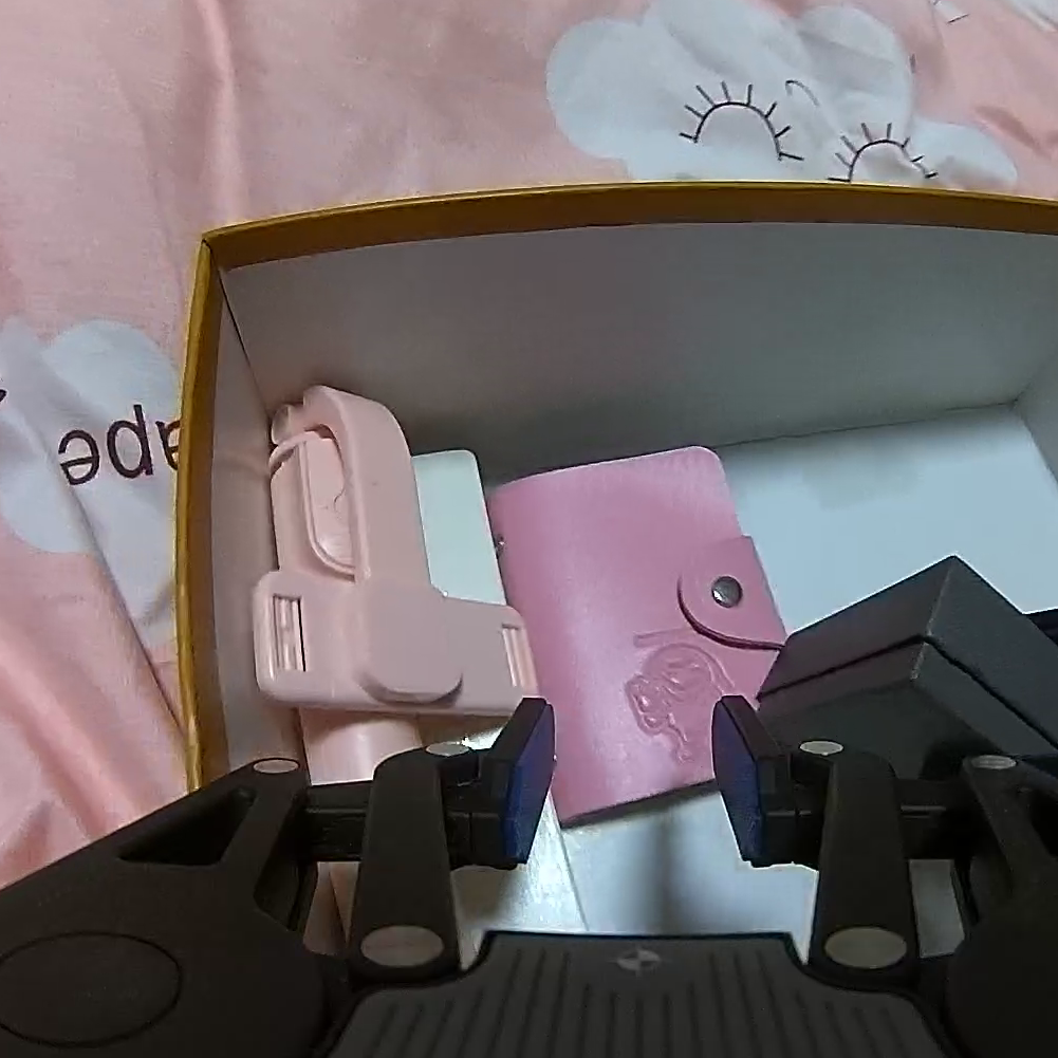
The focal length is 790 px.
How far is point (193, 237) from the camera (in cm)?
21.2
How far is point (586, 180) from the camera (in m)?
0.28
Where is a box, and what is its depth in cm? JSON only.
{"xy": [883, 359], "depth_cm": 25.3}
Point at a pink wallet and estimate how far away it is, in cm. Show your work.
Pixel: (635, 583)
Edges: (611, 462), (685, 786)
Apparent size = √((685 - 611)² + (786 - 462)²) = 332 px
Actual size ≈ 9.7 cm
Depth = focal length · actual size / apparent size = 790 · 9.7 / 332 = 23.1 cm
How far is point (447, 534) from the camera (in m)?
0.21
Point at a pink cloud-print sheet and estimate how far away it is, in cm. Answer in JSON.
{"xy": [72, 59], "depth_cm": 18.3}
